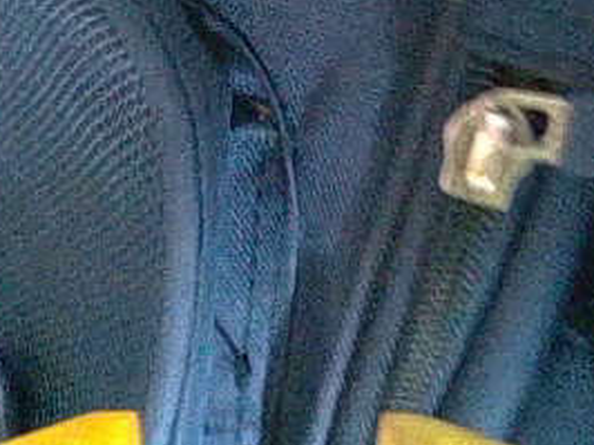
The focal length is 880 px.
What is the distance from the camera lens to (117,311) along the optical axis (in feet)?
0.440

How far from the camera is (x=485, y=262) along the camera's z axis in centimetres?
11.1

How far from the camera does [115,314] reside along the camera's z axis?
0.442 ft

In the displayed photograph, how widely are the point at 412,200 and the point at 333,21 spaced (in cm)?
2.6

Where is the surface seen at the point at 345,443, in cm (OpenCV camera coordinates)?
(0.7, 3.3, 13.6)

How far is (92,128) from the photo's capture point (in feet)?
0.420

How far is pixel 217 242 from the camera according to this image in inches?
5.00

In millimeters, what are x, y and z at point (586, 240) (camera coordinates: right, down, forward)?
(34, 2, 106)

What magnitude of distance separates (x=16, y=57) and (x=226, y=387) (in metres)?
0.062

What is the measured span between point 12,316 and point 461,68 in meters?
0.094

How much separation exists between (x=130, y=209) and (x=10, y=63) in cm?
3.4

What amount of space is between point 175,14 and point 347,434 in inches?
2.65

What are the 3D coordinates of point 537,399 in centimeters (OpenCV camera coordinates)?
(3.2, 2.3, 12.1)

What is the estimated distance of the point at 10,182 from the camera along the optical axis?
14.7 centimetres

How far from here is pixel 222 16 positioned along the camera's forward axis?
0.127 m

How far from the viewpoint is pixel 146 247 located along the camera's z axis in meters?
0.127

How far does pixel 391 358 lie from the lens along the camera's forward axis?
0.124m

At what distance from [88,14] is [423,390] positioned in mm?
71
